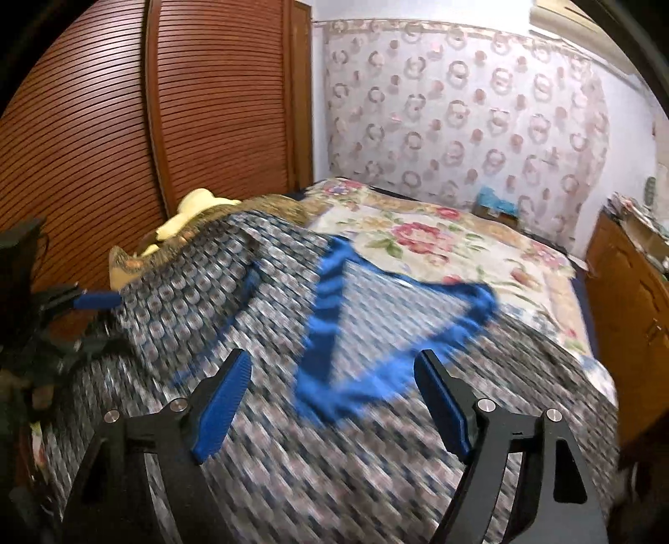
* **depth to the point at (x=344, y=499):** 0.128m
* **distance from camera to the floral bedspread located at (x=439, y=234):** 0.971m
